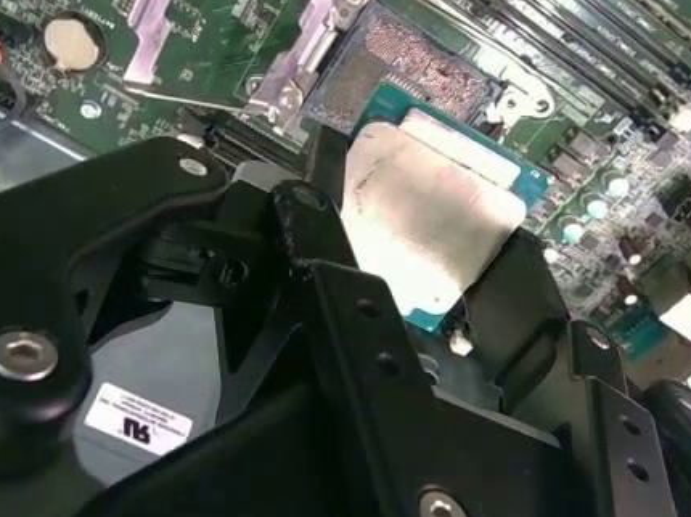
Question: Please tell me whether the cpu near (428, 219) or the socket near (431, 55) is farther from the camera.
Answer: That would be the socket.

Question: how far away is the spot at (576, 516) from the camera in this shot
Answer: Maybe 8.1 centimetres.

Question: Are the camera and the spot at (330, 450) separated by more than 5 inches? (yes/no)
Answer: no

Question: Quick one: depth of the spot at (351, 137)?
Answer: 14.4 centimetres from the camera.

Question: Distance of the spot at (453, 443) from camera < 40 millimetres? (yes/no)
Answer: no

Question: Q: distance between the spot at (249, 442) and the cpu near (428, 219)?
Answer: It comes to 8.3 centimetres.

